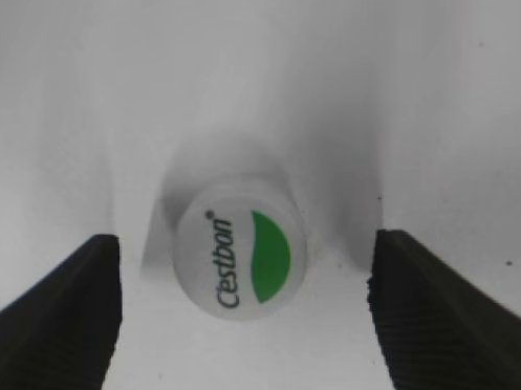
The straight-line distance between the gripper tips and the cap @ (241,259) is 13 millimetres.
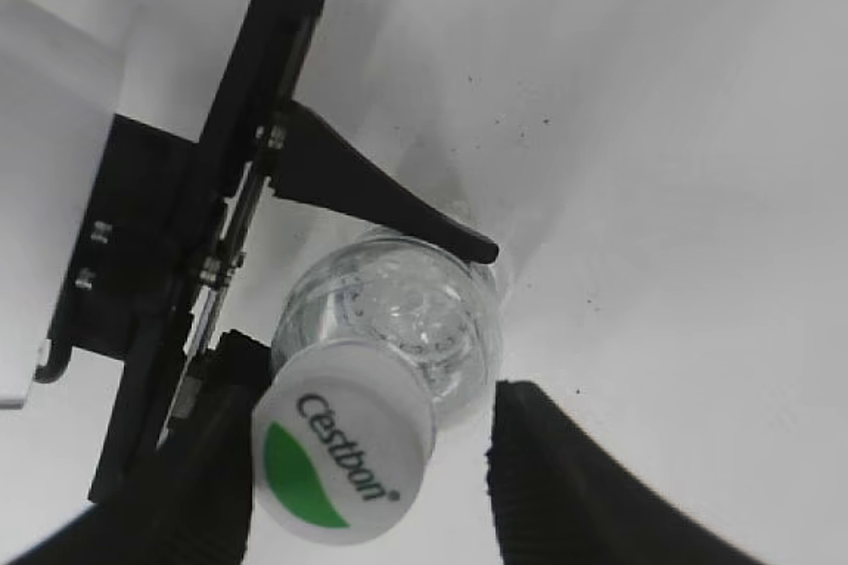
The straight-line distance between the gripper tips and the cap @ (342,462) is 9 millimetres.
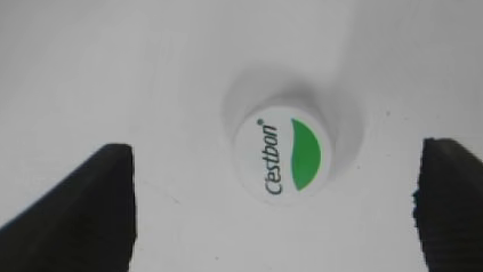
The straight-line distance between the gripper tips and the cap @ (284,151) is 41 millimetres.
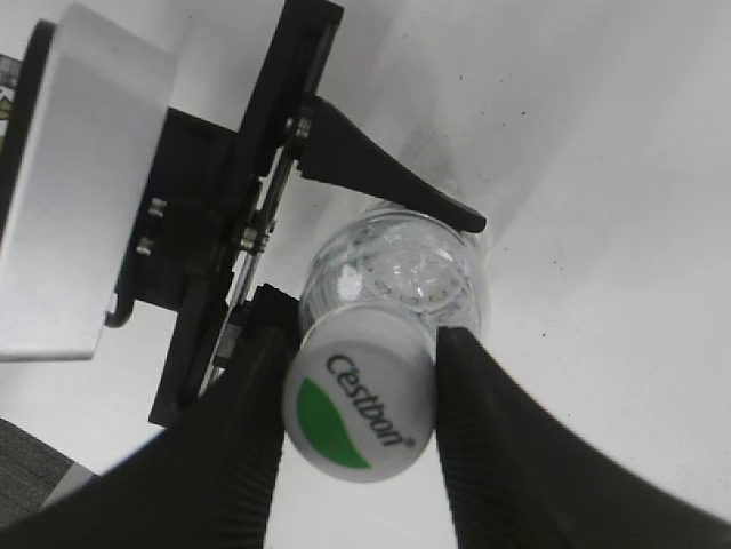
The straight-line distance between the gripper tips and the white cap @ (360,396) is 17 millimetres.
